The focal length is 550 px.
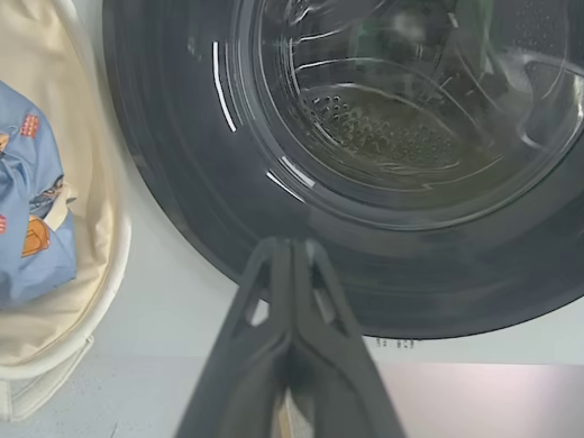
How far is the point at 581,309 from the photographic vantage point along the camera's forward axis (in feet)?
1.636

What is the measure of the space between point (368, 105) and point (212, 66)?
0.141m

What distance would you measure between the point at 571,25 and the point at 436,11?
0.104m

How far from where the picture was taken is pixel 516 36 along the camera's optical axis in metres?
0.432

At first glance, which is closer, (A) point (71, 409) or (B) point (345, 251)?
(B) point (345, 251)

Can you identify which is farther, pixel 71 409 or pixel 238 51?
pixel 71 409

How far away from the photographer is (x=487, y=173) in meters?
0.466

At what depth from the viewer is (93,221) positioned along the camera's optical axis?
0.512 meters

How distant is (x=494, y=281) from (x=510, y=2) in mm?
229

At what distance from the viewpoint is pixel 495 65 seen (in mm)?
446

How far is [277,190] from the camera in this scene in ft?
1.665

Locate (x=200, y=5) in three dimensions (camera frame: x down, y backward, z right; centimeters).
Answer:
(-17.6, -45.2, -7.5)

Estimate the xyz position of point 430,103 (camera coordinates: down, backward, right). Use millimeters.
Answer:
(-99, -475, 120)

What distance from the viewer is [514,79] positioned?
1.452ft

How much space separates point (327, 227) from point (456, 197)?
0.116 meters

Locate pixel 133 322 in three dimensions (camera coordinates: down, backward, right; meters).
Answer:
(0.114, -0.617, -0.172)

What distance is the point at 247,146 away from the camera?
50.0cm

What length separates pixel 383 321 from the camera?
505 mm

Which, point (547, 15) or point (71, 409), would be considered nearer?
point (547, 15)

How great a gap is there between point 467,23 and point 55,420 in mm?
707

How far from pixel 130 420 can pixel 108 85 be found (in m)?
0.662
